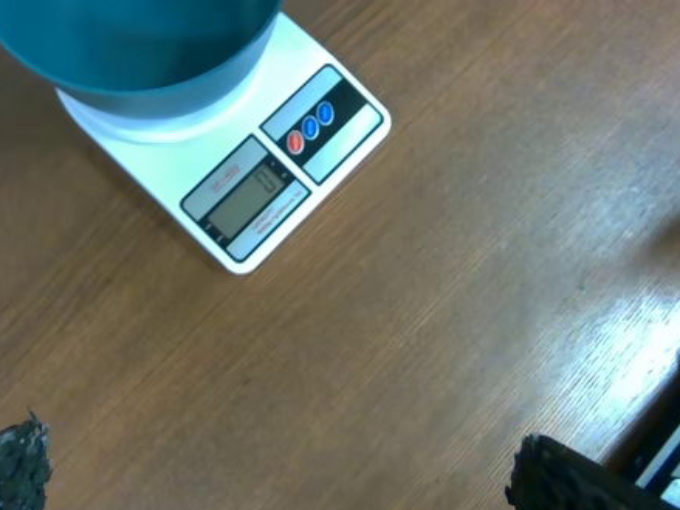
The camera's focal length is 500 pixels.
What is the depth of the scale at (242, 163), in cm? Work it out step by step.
Physical size ≈ 15.2 cm
Edges: (147, 190), (304, 33)
Size in the image = √((304 - 147)² + (190 - 33)²) = 222 px
Depth = focal length × physical size / size in the image = 500 × 15.2 / 222 = 34.2 cm
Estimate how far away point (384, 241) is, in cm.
34.3
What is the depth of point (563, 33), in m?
0.377
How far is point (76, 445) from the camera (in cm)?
31.3
